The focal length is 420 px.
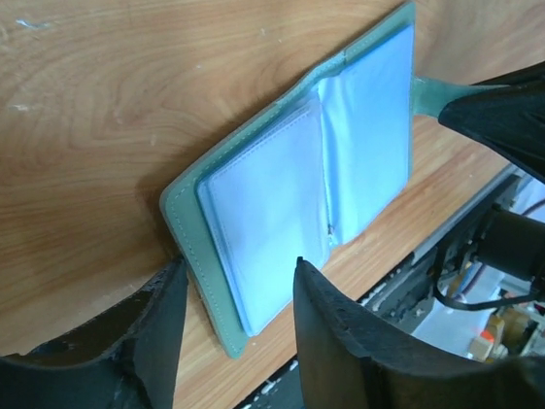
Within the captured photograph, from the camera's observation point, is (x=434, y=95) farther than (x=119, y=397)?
Yes

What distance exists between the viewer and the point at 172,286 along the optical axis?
116mm

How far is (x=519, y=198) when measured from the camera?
1.823 ft

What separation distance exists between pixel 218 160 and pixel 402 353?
3.53 inches

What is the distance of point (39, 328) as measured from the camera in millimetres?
119

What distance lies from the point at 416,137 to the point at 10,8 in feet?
0.765

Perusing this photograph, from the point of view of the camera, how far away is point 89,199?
0.382ft

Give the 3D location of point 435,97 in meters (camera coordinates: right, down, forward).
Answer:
(0.085, -0.056, 0.226)

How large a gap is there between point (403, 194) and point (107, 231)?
21.6 centimetres

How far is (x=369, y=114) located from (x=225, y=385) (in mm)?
151

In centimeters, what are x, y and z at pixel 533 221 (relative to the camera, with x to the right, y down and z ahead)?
(26.1, 1.8, 43.6)

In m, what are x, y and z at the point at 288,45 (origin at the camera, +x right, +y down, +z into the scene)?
(0.005, -0.058, 0.154)

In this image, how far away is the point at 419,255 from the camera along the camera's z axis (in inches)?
14.51

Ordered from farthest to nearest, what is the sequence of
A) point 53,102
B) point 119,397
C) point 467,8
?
point 467,8
point 53,102
point 119,397

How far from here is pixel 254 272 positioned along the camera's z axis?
17.7 centimetres

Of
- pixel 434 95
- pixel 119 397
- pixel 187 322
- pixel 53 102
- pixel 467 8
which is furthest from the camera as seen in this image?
pixel 467 8

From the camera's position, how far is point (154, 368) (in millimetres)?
92

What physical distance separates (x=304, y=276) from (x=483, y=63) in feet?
0.850

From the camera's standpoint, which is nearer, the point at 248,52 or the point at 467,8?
the point at 248,52

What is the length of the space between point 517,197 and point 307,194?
1.503ft

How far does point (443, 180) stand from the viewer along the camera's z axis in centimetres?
33.8

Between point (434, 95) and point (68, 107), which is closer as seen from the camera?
point (68, 107)

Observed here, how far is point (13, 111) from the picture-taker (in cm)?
9.4
